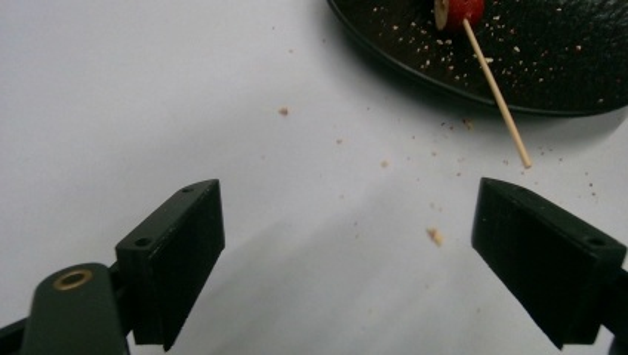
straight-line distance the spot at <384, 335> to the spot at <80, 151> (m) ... 0.146
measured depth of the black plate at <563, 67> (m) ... 0.186
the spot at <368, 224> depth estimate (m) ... 0.135
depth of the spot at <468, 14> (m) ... 0.181
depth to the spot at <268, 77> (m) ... 0.174
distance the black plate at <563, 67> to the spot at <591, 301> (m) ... 0.176
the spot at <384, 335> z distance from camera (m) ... 0.113
